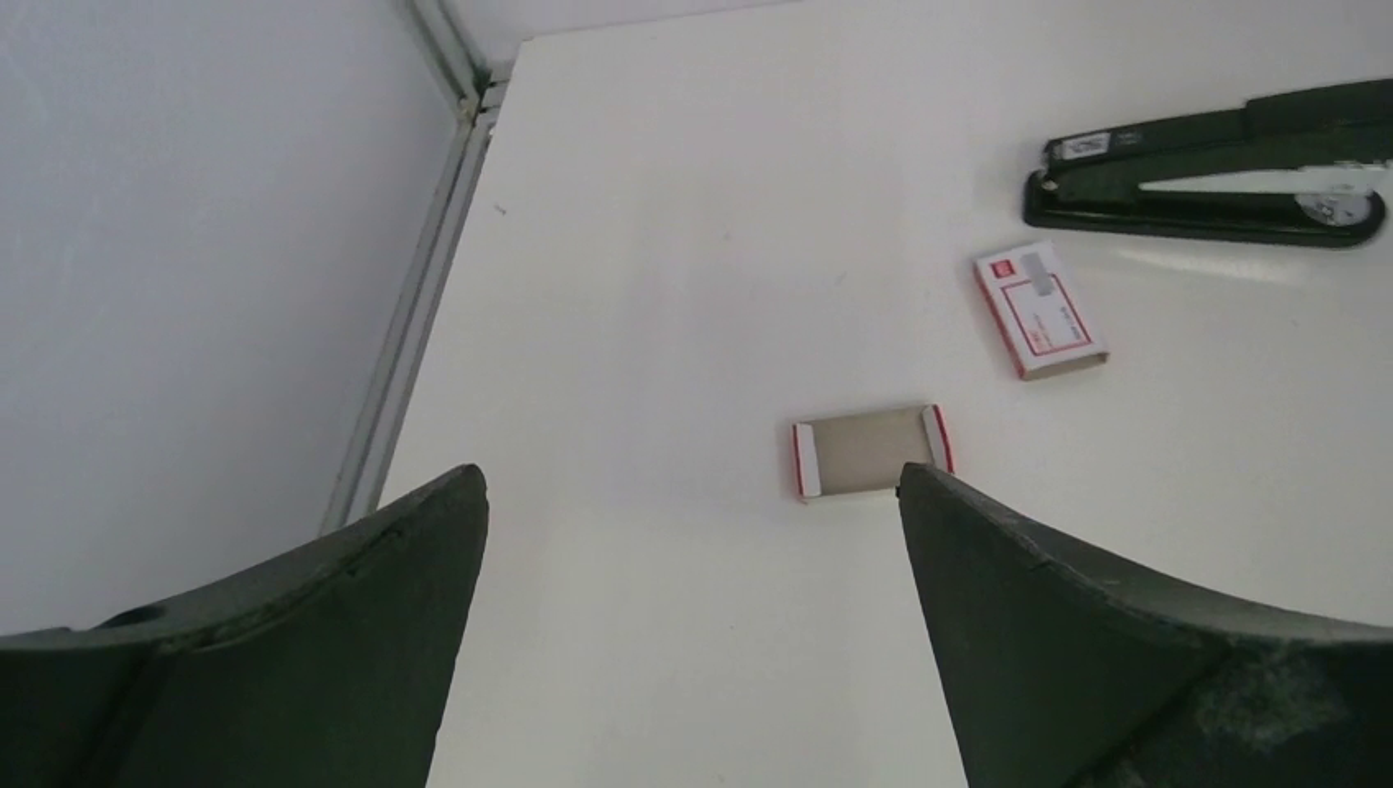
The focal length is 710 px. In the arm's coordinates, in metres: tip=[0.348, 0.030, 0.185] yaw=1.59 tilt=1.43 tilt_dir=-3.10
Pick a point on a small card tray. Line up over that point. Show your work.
Small card tray: pixel (873, 452)
Where the gripper would land: (781, 651)
Offset right in the image: about 0.049 m
Offset up in the image: about 0.086 m
Image right, in the arm's axes = (cos(yaw), sin(yaw)) = (cos(1.59), sin(1.59)) = (-0.019, 1.000)
Image up, in the arm's axes = (-sin(yaw), cos(yaw)) = (-1.000, -0.019)
Move = offset right * image right + offset up * image up = 0.049 * (-0.019, 1.000) + 0.086 * (-1.000, -0.019) = (-0.087, 0.047) m
Target = tip + move = (0.348, 0.030) + (-0.087, 0.047) = (0.261, 0.077) m
Length of the move = sqrt((-0.087)^2 + 0.047^2) = 0.099 m
Lined up before the move (within 0.02 m)? 0.099 >= 0.02, so no
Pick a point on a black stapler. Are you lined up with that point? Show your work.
Black stapler: pixel (1208, 163)
Where the gripper would land: (781, 651)
Offset right in the image: about 0.216 m
Offset up in the image: about 0.198 m
Image right, in the arm's axes = (cos(yaw), sin(yaw)) = (cos(1.59), sin(1.59)) = (-0.019, 1.000)
Image up, in the arm's axes = (-sin(yaw), cos(yaw)) = (-1.000, -0.019)
Move = offset right * image right + offset up * image up = 0.216 * (-0.019, 1.000) + 0.198 * (-1.000, -0.019) = (-0.202, 0.212) m
Target = tip + move = (0.348, 0.030) + (-0.202, 0.212) = (0.146, 0.242) m
Length of the move = sqrt((-0.202)^2 + 0.212^2) = 0.293 m
Lined up (within 0.02 m)? 0.293 >= 0.02, so no
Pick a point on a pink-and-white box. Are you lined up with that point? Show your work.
Pink-and-white box: pixel (1039, 309)
Where the gripper would land: (781, 651)
Offset right in the image: about 0.135 m
Offset up in the image: about 0.147 m
Image right, in the arm's axes = (cos(yaw), sin(yaw)) = (cos(1.59), sin(1.59)) = (-0.019, 1.000)
Image up, in the arm's axes = (-sin(yaw), cos(yaw)) = (-1.000, -0.019)
Move = offset right * image right + offset up * image up = 0.135 * (-0.019, 1.000) + 0.147 * (-1.000, -0.019) = (-0.150, 0.132) m
Target = tip + move = (0.348, 0.030) + (-0.150, 0.132) = (0.198, 0.162) m
Length of the move = sqrt((-0.150)^2 + 0.132^2) = 0.200 m
Lined up (within 0.02 m)? 0.200 >= 0.02, so no
